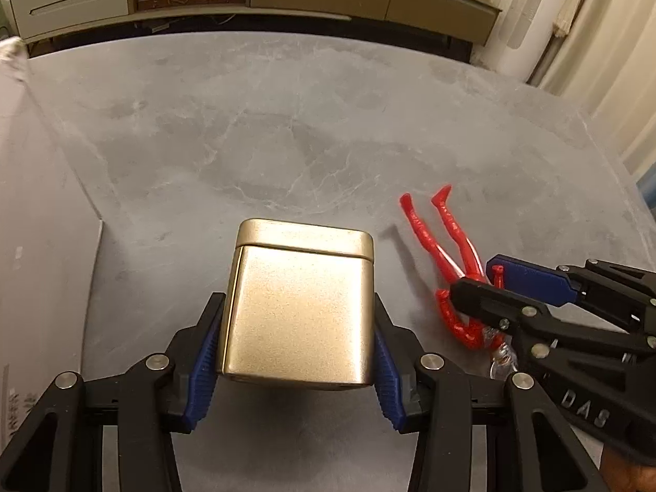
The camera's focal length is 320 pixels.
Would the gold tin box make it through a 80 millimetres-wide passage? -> yes
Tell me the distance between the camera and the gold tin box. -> 93 millimetres
